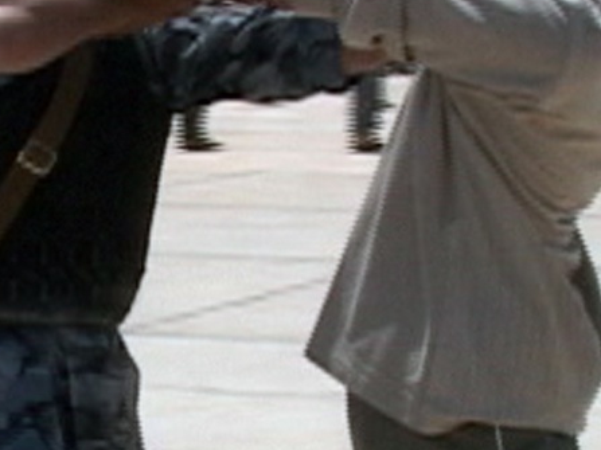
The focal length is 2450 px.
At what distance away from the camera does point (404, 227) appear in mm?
3138

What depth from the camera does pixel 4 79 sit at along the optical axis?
3.12 meters

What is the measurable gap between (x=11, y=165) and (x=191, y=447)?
408 cm

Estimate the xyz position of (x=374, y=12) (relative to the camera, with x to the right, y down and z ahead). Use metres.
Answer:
(0.09, -0.25, 2.87)

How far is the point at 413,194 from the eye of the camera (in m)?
3.14

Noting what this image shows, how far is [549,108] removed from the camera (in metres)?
2.97

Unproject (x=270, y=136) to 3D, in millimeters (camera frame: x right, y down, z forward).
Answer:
(-256, -770, 21329)

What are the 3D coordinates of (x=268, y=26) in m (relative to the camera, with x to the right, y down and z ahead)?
(-0.04, -0.26, 3.23)

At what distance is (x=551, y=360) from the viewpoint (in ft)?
10.3

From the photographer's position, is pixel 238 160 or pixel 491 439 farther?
pixel 238 160

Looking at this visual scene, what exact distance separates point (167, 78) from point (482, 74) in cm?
52

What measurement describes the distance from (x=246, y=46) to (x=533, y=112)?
43cm

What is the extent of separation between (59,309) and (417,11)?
0.69 metres

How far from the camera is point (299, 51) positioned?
3225 mm

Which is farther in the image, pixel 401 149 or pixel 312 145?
pixel 312 145

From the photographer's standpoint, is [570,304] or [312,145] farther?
[312,145]

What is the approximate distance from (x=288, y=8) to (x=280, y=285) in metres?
7.87

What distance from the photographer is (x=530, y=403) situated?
3108 mm

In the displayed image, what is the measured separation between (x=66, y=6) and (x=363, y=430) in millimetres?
707

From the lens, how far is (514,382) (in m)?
3.10

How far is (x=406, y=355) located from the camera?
3.12m
